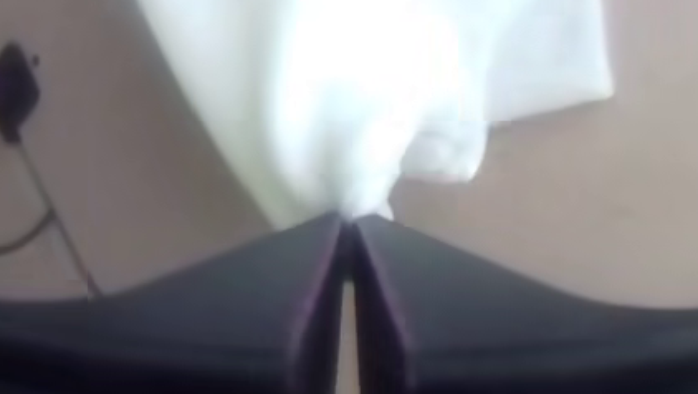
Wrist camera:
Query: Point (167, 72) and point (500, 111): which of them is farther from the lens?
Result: I think point (167, 72).
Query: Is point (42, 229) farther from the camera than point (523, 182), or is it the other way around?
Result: The more distant is point (42, 229).
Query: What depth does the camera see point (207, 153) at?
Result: Maybe 26.8 centimeters.
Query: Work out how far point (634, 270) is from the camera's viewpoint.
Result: 20.9 centimeters.
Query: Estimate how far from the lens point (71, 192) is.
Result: Roughly 31.1 centimeters.
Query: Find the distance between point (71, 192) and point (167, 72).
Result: Somewhere around 10.7 centimeters.
